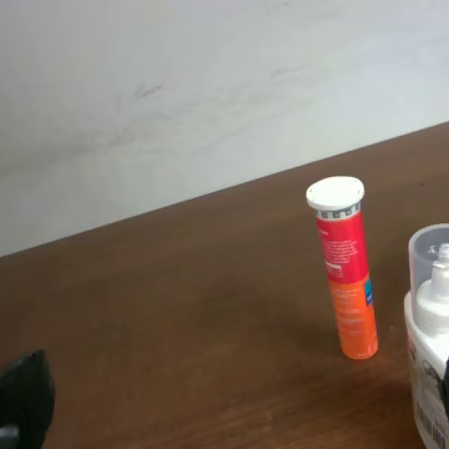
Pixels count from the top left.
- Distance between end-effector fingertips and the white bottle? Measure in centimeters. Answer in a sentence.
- The white bottle is 11.9 centimeters away.
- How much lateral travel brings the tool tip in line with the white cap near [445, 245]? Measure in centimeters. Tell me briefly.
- Best guess: 8.1 centimeters right.
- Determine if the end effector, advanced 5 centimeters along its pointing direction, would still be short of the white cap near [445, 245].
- Yes
